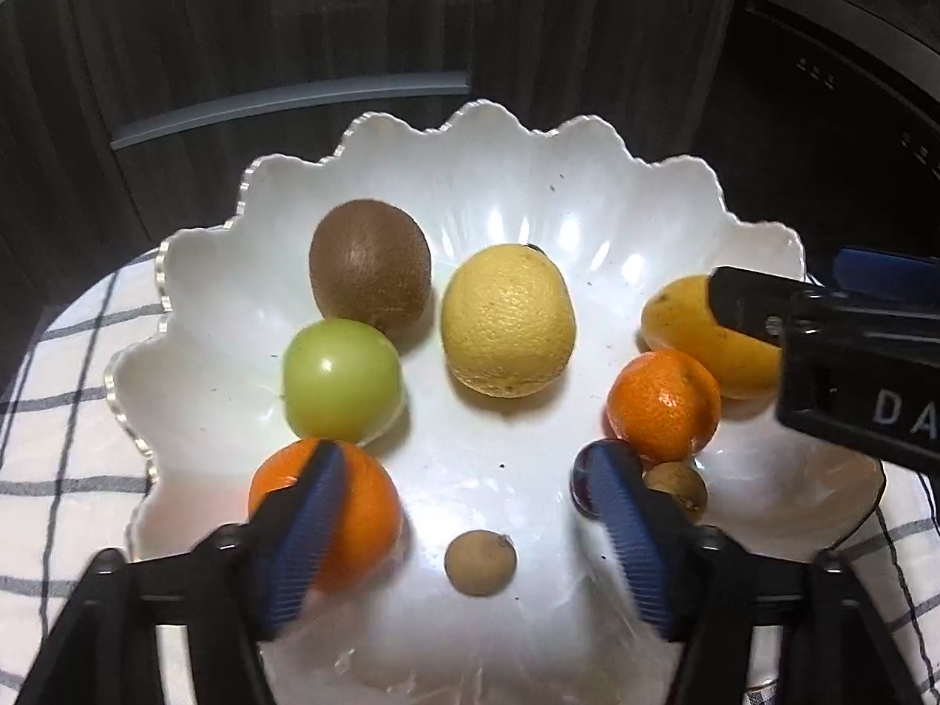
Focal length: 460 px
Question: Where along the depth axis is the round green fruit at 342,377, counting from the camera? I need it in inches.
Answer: 5.7 inches or so.

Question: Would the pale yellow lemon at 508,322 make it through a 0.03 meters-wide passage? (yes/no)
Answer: no

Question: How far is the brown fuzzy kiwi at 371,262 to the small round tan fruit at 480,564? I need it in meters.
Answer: About 0.116 meters apart.

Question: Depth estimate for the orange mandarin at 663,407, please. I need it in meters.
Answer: I'd estimate 0.155 meters.

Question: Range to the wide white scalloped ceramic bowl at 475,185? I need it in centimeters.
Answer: 24.2 centimeters, roughly.

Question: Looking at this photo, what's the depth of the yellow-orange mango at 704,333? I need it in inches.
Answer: Its depth is about 6.5 inches.

